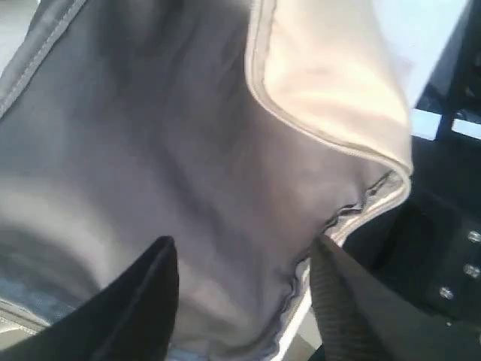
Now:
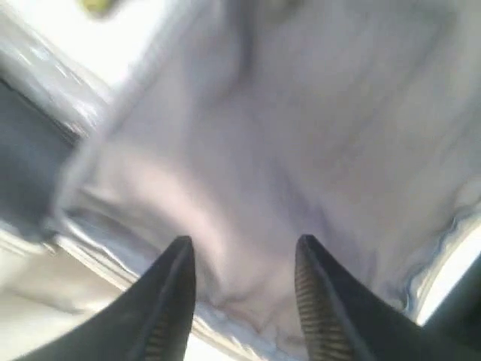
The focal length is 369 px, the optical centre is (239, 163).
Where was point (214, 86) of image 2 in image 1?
[84, 98]
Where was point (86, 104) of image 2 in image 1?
out of view
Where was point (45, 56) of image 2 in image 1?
out of view
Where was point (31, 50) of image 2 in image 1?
out of view
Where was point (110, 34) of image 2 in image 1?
out of view
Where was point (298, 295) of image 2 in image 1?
on the gripper
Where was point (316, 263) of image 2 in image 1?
on the gripper
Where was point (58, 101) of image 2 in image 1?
out of view
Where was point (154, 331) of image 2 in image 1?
on the gripper
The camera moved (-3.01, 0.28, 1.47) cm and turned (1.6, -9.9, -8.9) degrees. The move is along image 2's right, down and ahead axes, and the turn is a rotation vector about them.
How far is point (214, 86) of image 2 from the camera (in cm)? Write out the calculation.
Match in image 1: (84, 98)
Lens distortion: small
With the camera's turn undone = (84, 98) rotated by (-1.6, 9.9, 8.9) degrees = (165, 95)
Parallax in x = 165 − 214 = -49 px
Pixels from centre = 165 − 239 = -74 px
Depth = (focal length × move right − pixels from centre × move ahead) / parallax = (369 × (-3.01) − (-74) × 1.47) / (-49) = (-1110.69 − (-108.78)) / (-49) = -1001.91 / (-49) = 20.4 cm
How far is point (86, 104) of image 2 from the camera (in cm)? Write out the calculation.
Match in image 1: out of view, so can't triangulate
Estimated depth ≈ 25.0 cm
